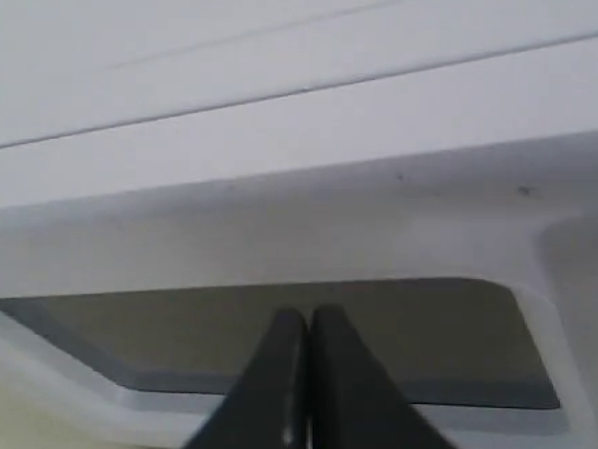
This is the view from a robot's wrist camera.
which one is more distant the spot at (x=11, y=90) or the spot at (x=488, y=26) -> the spot at (x=11, y=90)
If I'm looking through this camera, how far away is the spot at (x=590, y=21)? -> ~14.3 cm
Find out if the spot at (x=254, y=407) is farther than 6 cm from the camera
Write 1 for yes and 0 for no. -> 1
Using depth, how far is the spot at (x=61, y=202) from the spot at (x=513, y=197)? -> ~12.6 cm
At what distance from the camera does the spot at (x=89, y=74) appear? -> ~23.0 cm
